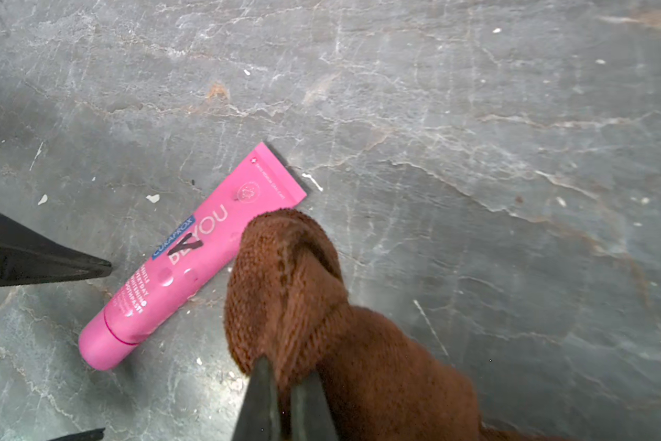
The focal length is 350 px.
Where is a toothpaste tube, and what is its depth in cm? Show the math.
Pixel: (259, 189)
Edge pixels: (88, 363), (284, 168)
Size in pixels = sqrt((284 - 88)^2 + (363 - 168)^2) = 276 px
Actual size: about 15.2 cm
Distance from the camera = focal length * actual size / size in pixels = 350 * 15.2 / 276 = 19.3 cm
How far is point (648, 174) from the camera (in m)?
0.146
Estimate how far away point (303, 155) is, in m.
0.211
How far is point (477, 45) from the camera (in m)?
0.189
